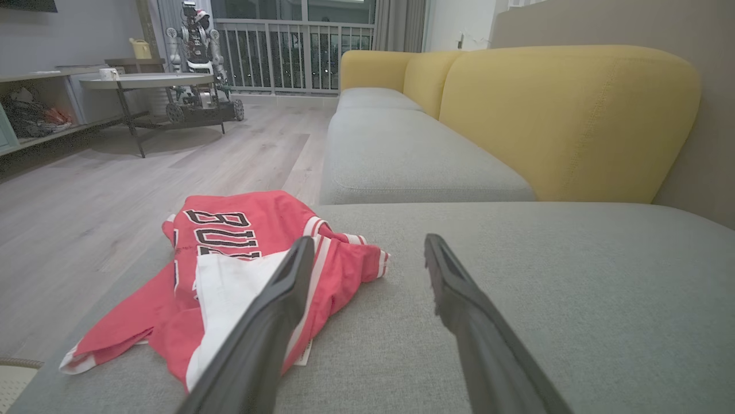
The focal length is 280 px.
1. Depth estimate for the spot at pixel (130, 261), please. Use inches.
approx. 36.2 in
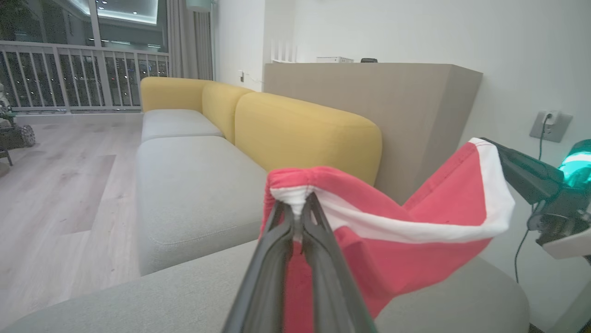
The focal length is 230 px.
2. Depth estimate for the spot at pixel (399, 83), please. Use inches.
approx. 34.7 in
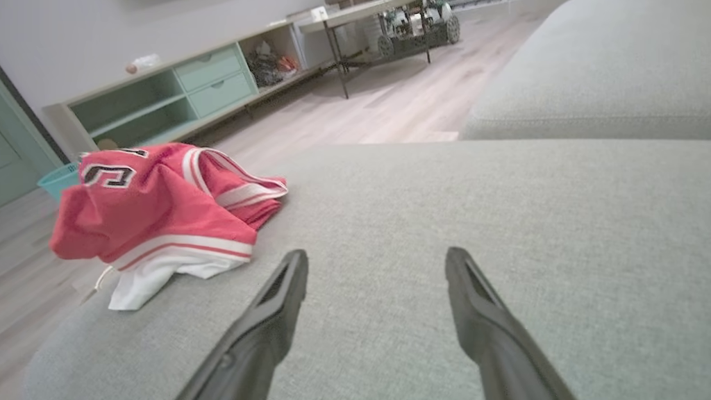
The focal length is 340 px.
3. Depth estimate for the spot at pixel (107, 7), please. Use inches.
approx. 77.4 in
